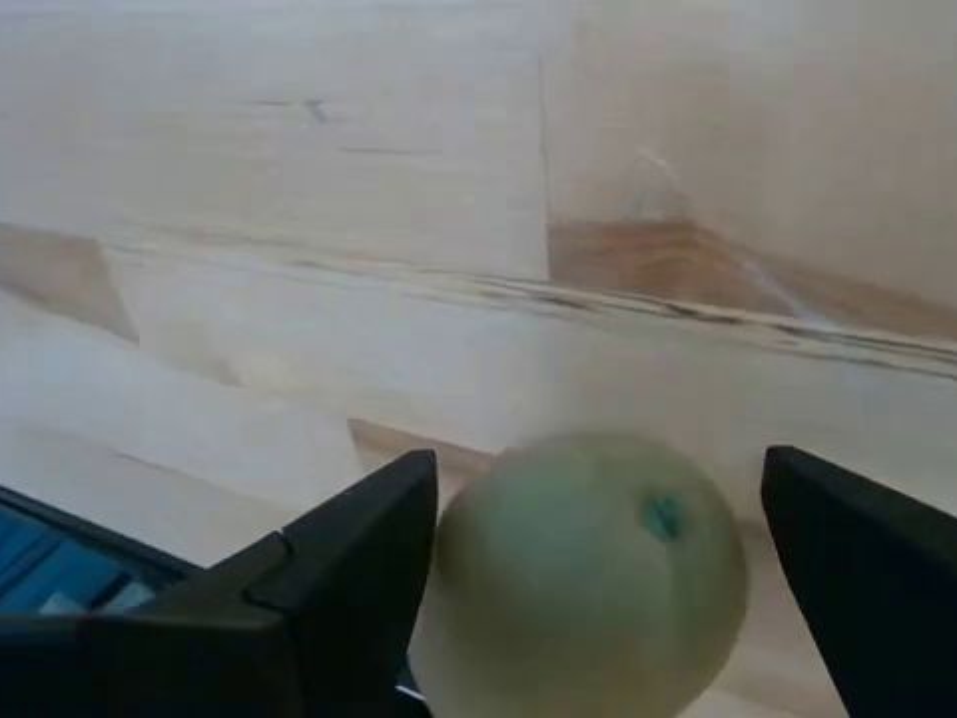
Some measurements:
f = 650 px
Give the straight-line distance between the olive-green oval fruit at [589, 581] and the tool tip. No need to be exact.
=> Estimated at 2 centimeters.
